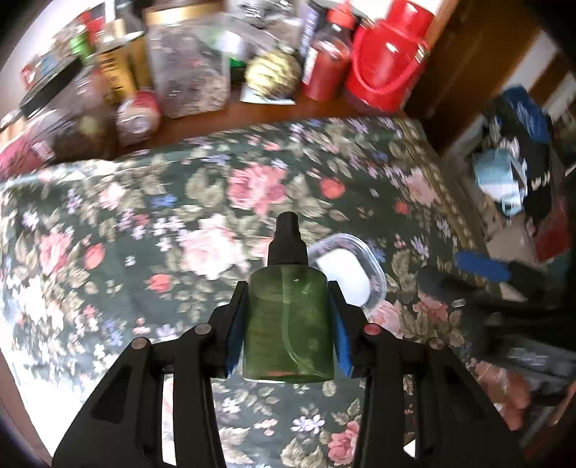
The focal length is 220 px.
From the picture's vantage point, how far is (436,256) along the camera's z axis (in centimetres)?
20.9

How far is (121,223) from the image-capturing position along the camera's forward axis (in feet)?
0.555

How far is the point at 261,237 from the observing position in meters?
0.187

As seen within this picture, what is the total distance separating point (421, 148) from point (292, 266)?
0.301 m

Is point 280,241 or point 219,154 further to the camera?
point 219,154

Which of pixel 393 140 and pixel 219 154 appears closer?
pixel 219 154

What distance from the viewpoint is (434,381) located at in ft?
0.148

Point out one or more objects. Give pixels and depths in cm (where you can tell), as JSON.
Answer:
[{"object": "green spray bottle", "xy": [288, 324], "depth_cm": 8.6}, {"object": "clear plastic container", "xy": [355, 268]}, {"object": "floral tablecloth", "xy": [144, 223], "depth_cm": 17.4}]

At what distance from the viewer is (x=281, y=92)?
0.244 m

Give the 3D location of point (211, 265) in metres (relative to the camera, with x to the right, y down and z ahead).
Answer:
(-0.063, 0.027, 0.172)

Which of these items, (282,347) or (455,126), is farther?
(455,126)

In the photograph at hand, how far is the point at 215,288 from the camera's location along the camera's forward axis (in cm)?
16.6

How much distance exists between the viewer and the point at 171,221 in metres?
0.179

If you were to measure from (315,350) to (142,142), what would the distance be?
0.274m

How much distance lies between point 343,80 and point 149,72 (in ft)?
0.914

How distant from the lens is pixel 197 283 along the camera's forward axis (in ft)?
0.541

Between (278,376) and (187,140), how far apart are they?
0.215 m

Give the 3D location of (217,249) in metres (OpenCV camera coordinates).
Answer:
(-0.059, 0.014, 0.177)
